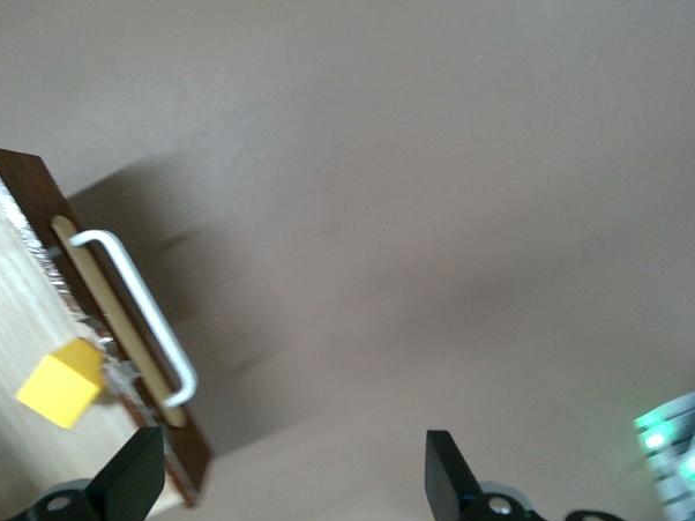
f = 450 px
Input: Should someone behind the camera, looking the same way, grab the handle with their right or left hand to avoid reaching across their body?
Output: left
Input: Which side edge, left or right, would the handle leave the frame through if it took the longest horizontal path out?
Output: right
Input: If the gripper's shell got scuffed by the block at (64, 385), which side, left or right in the camera's view, would the scuff most likely be on?
Output: left
Input: If you had to nudge the block at (64, 385) out of the gripper's reach, which direction, left or right, in the camera frame would you nudge it?
Output: left
